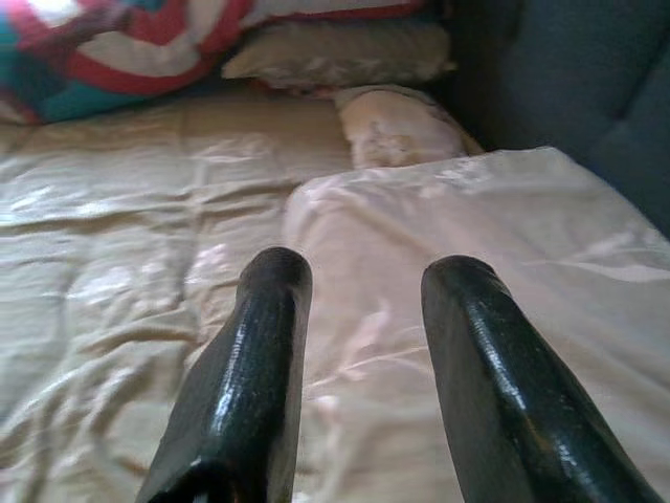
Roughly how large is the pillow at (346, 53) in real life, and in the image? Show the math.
Physical size ≈ 42.0 cm
Endpoints: (234, 56), (448, 52)
Size in pixels = √((448 - 234)² + (56 - 52)²) = 214 px
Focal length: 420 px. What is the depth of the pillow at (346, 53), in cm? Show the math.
Depth = focal length · physical size / size in pixels = 420 · 42.0 / 214 = 82.4 cm
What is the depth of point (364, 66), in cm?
82.8
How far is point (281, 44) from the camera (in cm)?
77.4
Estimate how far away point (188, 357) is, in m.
0.460
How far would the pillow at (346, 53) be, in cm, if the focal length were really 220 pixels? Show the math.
Depth = focal length · physical size / size in pixels = 220 · 42.0 / 214 = 43.2 cm
